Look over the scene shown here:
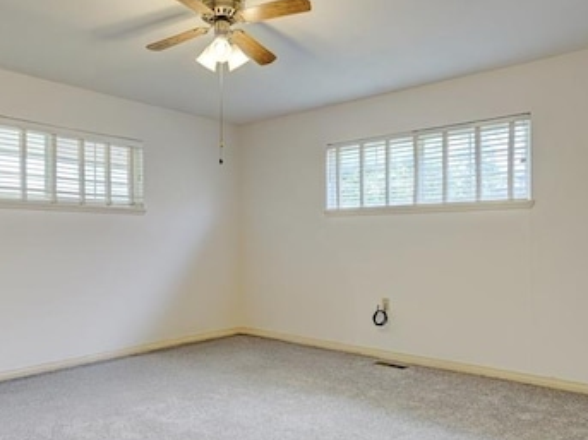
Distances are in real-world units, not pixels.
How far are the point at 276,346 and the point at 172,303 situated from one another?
3.85 ft

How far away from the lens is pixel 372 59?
4085 millimetres

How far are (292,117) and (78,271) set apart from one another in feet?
9.05

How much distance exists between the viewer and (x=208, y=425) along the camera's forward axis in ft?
10.1

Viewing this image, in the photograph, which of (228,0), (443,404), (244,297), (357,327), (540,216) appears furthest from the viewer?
(244,297)

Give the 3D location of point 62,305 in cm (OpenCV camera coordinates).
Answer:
(-203, 75, 438)

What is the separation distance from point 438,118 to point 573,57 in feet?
3.46

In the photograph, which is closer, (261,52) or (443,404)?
(261,52)

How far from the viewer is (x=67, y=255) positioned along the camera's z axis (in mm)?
4442

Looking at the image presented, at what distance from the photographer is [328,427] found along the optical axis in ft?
10.2

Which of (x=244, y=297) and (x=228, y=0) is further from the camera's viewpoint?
(x=244, y=297)

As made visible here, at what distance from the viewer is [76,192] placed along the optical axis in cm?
457

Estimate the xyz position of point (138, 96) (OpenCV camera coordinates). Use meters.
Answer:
(-1.50, -1.17, 4.93)

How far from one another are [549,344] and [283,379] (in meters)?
2.02

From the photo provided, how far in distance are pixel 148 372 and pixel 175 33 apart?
105 inches

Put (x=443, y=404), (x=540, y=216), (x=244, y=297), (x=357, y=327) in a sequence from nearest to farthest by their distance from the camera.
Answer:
(x=443, y=404) < (x=540, y=216) < (x=357, y=327) < (x=244, y=297)

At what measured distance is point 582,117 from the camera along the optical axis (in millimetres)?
4131

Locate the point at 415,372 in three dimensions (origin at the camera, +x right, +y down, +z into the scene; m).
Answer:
(0.99, 1.28, 4.52)

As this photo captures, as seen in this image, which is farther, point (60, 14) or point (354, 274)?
point (354, 274)

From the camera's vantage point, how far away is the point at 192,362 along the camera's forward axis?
468cm

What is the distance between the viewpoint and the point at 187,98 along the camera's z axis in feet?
16.5

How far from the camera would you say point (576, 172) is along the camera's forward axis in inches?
163

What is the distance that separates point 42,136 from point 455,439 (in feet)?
12.6
